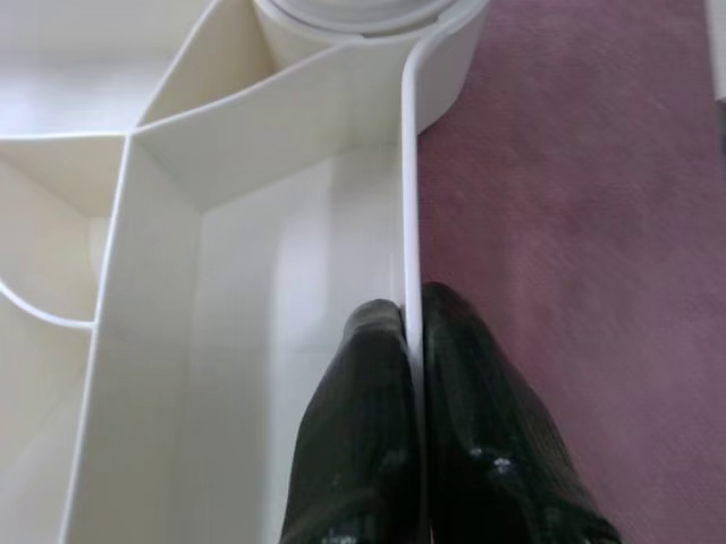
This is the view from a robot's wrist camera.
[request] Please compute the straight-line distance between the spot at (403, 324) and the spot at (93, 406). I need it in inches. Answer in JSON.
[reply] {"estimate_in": 3}
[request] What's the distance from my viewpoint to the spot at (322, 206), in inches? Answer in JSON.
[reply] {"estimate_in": 6}
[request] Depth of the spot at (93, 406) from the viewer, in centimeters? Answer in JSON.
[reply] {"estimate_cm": 11}
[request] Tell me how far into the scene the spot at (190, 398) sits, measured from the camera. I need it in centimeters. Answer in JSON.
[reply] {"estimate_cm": 14}
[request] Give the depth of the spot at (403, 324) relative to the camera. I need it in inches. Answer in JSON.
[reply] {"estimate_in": 3}
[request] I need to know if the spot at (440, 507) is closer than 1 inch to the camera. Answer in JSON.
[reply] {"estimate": false}
